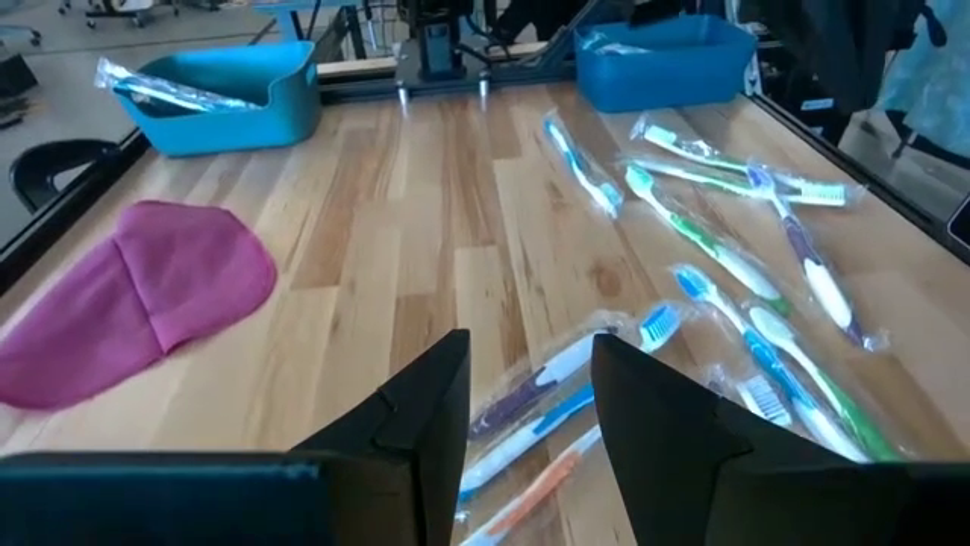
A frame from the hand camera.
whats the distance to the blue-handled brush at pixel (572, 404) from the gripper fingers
173 millimeters
